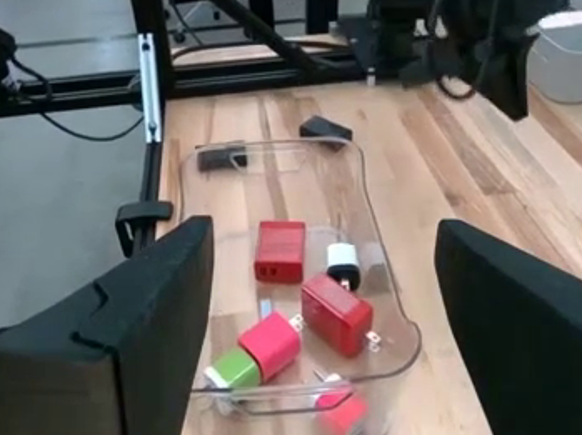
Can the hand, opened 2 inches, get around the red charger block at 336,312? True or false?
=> false
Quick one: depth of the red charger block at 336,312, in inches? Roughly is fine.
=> 17
